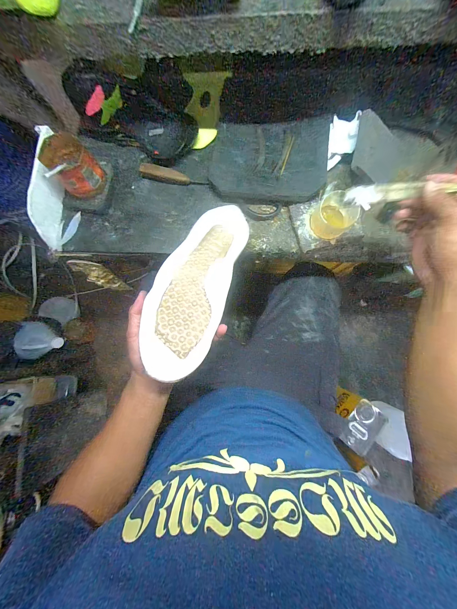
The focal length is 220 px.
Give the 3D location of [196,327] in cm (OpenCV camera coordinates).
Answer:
(-4.7, 3.4, 31.6)

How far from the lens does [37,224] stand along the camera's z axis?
411 millimetres

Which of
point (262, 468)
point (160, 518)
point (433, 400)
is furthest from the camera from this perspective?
point (433, 400)

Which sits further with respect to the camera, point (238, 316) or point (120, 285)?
point (120, 285)

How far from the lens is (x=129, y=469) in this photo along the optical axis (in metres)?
0.301

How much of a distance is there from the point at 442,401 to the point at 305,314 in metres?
0.244

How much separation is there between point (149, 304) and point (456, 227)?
40.5 cm

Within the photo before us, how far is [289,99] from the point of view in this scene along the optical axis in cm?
44.5

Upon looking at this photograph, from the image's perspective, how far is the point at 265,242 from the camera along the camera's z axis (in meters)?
0.432

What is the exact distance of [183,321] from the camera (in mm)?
315

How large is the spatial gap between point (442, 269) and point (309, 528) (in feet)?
1.070

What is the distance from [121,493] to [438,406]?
440 millimetres

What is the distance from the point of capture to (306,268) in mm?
453

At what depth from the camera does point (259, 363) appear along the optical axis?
0.450 meters

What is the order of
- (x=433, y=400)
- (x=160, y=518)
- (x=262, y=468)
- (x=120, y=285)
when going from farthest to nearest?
(x=120, y=285), (x=433, y=400), (x=262, y=468), (x=160, y=518)

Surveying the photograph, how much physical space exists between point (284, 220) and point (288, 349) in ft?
0.871

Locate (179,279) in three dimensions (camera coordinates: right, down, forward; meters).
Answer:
(-0.076, -0.038, 0.334)

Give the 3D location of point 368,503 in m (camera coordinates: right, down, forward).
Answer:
(0.132, 0.187, 0.202)

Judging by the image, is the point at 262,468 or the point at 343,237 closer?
the point at 262,468

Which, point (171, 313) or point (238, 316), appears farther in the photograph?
point (238, 316)

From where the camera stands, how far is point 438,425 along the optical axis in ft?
0.927

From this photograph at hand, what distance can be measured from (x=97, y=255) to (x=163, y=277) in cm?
29.4

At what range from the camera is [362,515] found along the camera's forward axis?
0.619ft
